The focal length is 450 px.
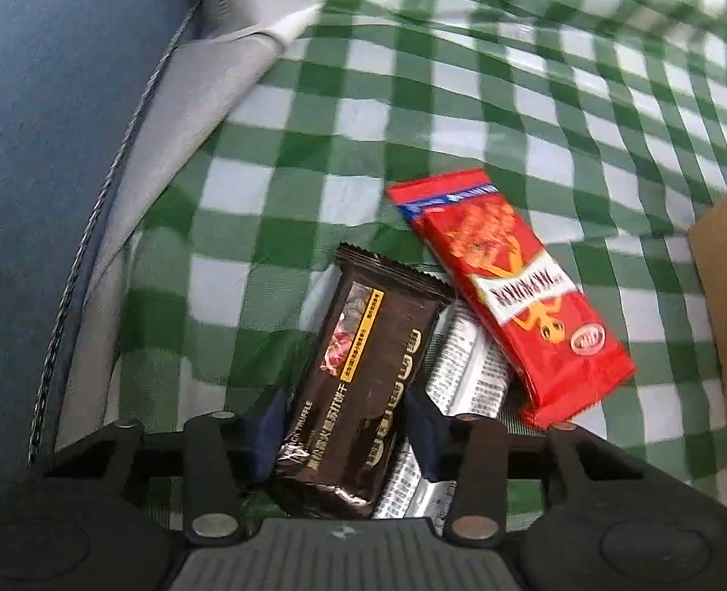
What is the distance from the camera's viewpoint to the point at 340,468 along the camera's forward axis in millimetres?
140

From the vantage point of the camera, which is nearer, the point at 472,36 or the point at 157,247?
the point at 157,247

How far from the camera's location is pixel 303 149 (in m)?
0.231

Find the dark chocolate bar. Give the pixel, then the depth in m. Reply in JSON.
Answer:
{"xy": [365, 369], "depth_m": 0.156}

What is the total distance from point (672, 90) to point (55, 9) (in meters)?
0.480

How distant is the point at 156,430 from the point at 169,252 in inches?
3.08

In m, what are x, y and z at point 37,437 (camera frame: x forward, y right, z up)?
(0.123, -0.118, -0.053)

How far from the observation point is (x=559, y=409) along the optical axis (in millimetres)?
168

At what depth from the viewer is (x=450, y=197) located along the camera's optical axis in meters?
0.225

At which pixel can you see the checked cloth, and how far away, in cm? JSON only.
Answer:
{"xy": [419, 88], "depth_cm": 26.2}

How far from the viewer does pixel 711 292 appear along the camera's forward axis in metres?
0.232

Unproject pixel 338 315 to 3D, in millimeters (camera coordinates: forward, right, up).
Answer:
(161, -9, -7)

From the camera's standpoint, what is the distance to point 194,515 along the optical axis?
0.196ft

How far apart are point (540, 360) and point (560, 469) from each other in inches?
4.47

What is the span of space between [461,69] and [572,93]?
0.099 meters

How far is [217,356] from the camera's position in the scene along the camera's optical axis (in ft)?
0.589

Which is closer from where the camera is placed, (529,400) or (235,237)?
(529,400)

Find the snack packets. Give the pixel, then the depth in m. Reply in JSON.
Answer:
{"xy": [514, 302], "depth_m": 0.194}

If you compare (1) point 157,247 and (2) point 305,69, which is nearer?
(1) point 157,247

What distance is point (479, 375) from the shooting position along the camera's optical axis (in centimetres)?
18.6
